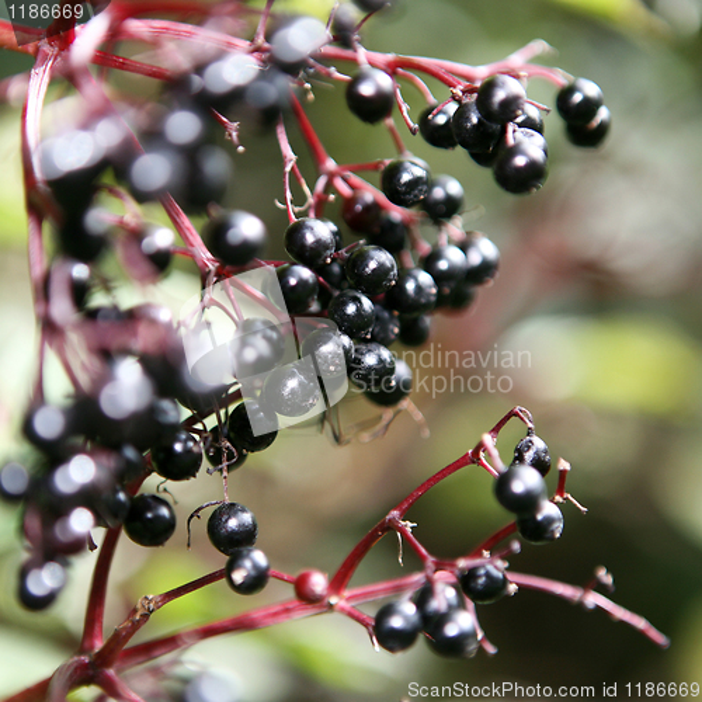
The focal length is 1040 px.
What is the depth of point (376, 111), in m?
0.121
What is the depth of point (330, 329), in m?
0.110
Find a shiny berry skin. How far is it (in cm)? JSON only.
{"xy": [235, 236], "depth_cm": 9.8}
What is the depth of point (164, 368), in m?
0.096
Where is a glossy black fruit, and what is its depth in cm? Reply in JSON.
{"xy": [371, 94], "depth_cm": 12.0}
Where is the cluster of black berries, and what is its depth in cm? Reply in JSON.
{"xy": [475, 580], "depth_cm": 10.9}
